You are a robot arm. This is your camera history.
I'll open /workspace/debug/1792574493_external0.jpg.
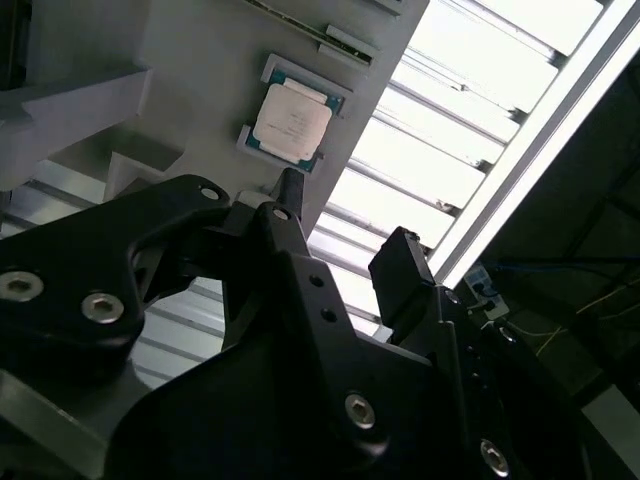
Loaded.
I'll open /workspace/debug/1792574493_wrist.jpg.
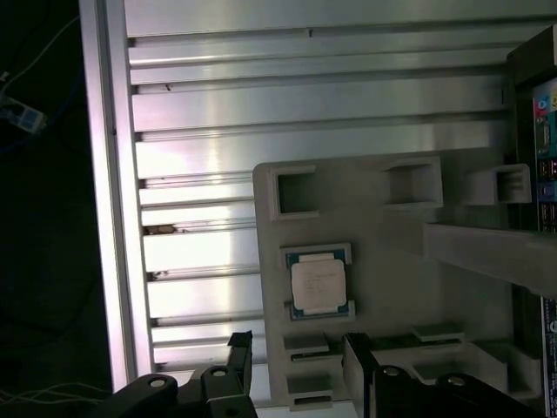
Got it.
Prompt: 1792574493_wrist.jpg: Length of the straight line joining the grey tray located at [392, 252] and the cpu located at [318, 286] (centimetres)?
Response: 7.0

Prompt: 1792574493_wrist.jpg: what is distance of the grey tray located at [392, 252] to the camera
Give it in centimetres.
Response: 29.2

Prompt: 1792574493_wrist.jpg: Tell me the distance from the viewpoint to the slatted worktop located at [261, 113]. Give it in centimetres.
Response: 29.0

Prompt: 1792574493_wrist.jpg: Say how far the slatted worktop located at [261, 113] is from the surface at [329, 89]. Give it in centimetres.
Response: 6.1

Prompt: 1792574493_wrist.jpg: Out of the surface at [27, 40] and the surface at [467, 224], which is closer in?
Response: surface at [467, 224]

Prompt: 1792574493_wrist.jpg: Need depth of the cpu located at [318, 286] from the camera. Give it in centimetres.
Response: 27.6

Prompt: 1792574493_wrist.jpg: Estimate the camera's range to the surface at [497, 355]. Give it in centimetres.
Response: 27.6

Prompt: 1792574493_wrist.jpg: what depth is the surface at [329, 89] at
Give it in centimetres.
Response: 29.1

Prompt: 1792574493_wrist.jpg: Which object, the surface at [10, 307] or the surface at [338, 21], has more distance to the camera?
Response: surface at [10, 307]

